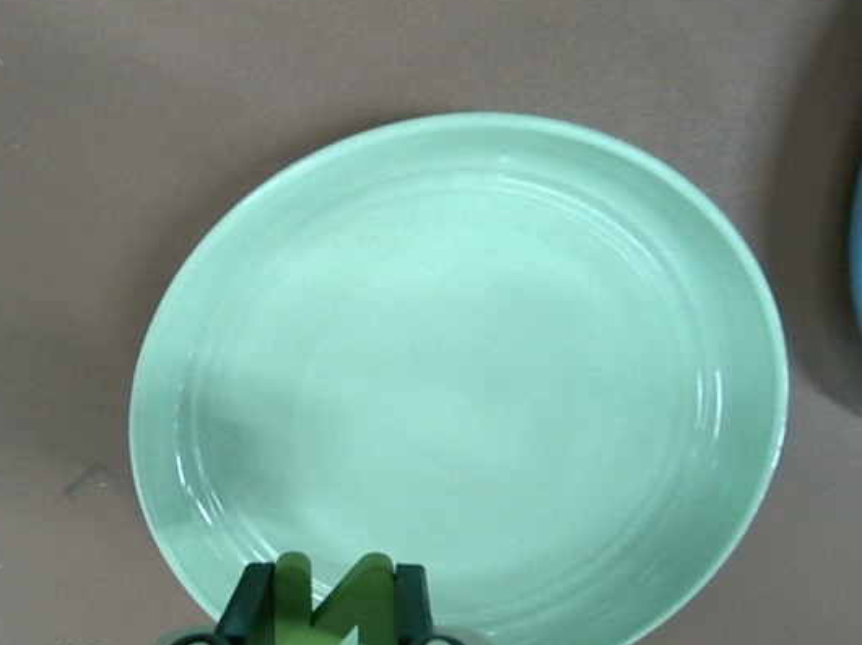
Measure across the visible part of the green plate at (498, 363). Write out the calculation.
Real size: about 18.9 cm
Opposite edges: (148, 330), (782, 435)
Size in the image = sqrt((782 - 148)^2 + (435 - 330)^2) = 643 px
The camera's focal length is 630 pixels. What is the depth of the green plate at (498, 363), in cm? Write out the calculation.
Distance = focal length * real size / size in the image = 630 * 18.9 / 643 = 18.5 cm
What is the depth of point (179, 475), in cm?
20.0
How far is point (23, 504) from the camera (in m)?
0.223
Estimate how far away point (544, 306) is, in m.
0.198
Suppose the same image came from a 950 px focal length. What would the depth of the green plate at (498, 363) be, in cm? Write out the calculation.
Distance = focal length * real size / size in the image = 950 * 18.9 / 643 = 27.9 cm
